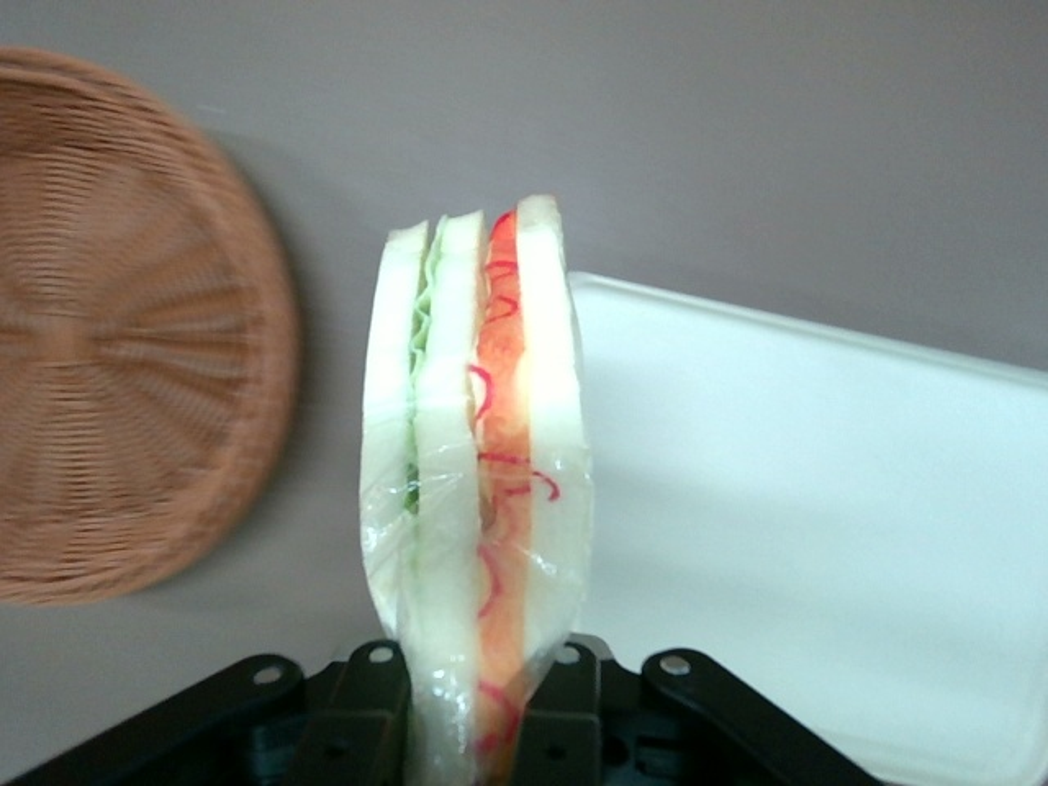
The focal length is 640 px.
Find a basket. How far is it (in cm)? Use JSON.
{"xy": [123, 328], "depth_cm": 36.9}
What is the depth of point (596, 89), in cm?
36.5
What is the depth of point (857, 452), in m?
0.382
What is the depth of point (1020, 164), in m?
0.364
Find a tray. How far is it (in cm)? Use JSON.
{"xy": [819, 524], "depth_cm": 38.7}
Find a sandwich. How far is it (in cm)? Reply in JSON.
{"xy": [478, 490], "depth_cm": 12.4}
